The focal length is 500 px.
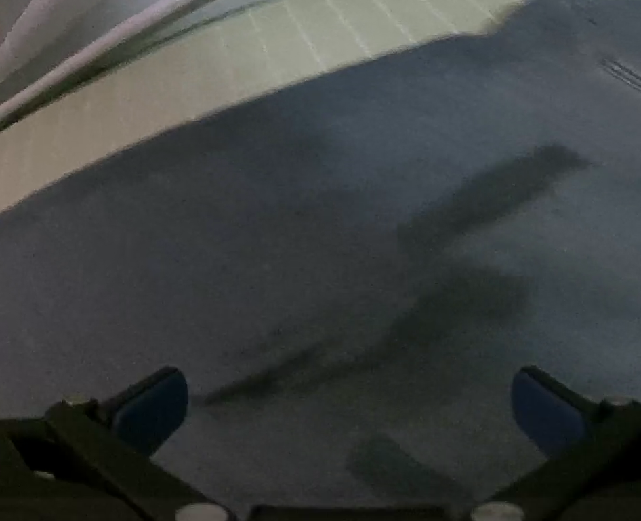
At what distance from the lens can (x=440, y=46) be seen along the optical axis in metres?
0.361

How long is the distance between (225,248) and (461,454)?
17.8 centimetres

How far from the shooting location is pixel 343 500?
202 millimetres

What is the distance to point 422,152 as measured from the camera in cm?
29.6

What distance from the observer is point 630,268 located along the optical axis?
211 mm

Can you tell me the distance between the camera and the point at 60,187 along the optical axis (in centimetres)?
40.7

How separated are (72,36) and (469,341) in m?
0.491

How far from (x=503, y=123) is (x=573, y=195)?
0.240 feet

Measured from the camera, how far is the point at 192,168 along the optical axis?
14.11 inches

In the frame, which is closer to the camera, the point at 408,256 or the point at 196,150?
the point at 408,256

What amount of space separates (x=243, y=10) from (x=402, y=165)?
0.320 m

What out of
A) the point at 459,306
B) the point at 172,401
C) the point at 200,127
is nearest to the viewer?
the point at 172,401

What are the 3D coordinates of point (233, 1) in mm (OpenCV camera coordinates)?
(-96, -273, 481)

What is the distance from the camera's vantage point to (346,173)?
1.005 ft

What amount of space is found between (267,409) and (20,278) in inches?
10.01

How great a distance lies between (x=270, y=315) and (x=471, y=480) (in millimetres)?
131

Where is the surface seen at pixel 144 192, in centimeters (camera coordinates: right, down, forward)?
(-13.2, -5.0, 36.1)

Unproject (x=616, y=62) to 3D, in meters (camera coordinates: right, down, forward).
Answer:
(0.199, -0.134, 0.282)

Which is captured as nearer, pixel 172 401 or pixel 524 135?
pixel 172 401

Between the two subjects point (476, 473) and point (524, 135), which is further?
point (524, 135)

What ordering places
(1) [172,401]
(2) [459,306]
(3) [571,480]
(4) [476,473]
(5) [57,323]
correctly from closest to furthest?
(3) [571,480], (1) [172,401], (4) [476,473], (2) [459,306], (5) [57,323]

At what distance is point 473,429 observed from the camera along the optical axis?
0.659 ft

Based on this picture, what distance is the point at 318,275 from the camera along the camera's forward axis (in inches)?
10.55
